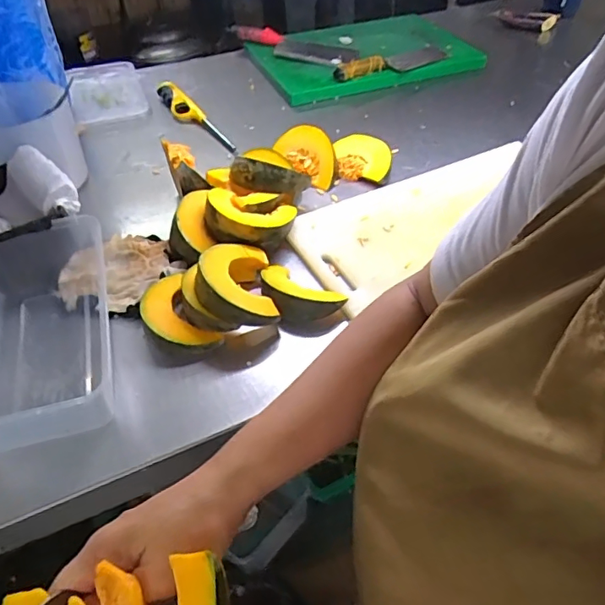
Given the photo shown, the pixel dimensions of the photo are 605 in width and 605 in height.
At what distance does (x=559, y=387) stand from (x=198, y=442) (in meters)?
0.392

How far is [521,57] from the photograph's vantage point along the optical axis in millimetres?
1362

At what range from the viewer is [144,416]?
530 millimetres

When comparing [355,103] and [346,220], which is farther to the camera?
[355,103]

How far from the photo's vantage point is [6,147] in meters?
0.718

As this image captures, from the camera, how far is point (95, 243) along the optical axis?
666 mm

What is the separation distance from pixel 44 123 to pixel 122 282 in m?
0.283

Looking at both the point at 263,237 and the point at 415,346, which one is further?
the point at 263,237

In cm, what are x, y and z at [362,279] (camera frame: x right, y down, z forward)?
(7.5, -2.9, 65.1)

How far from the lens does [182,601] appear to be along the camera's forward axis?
25.6 cm

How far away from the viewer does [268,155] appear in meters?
0.779

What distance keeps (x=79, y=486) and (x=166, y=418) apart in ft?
0.321

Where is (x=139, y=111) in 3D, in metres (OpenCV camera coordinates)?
(-0.322, -0.377, 1.023)

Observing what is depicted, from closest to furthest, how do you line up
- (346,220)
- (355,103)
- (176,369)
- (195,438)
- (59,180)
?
(195,438) < (176,369) < (59,180) < (346,220) < (355,103)

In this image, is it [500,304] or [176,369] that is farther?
[176,369]

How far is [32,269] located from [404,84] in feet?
2.725

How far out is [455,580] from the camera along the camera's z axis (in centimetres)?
22.4

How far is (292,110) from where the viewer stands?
1.006 m

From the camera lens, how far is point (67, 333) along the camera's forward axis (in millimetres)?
614

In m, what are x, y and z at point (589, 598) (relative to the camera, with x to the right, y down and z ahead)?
(0.102, 0.105, 0.183)

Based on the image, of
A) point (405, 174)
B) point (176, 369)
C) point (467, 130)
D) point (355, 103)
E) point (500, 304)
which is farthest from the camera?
point (355, 103)

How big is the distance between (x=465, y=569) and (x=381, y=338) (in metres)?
0.161

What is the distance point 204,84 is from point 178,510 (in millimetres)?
1053
